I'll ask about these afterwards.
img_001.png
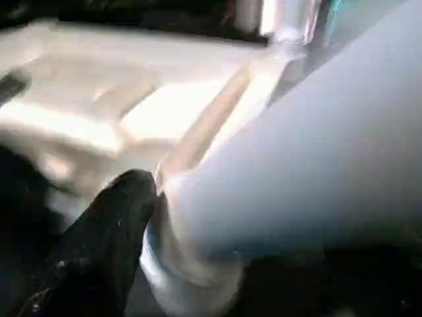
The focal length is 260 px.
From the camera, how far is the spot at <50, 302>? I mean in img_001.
The depth is 2.1 inches.
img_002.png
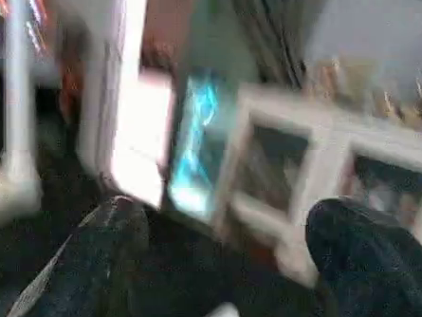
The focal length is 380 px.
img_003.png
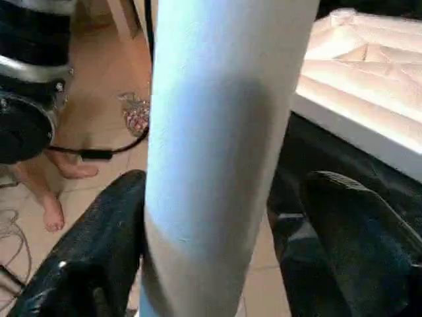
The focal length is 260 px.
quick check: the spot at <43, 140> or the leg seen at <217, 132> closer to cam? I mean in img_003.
Going with the leg seen at <217, 132>.
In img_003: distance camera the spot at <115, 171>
Somewhere near 68.7 inches.
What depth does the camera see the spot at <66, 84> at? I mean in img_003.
Looks like 9.6 inches.
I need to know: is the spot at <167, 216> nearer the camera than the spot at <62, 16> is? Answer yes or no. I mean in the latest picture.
Yes.
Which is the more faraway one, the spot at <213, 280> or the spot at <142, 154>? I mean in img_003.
The spot at <142, 154>, it's more distant.
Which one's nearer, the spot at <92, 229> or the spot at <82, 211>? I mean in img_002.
Should be the spot at <92, 229>.
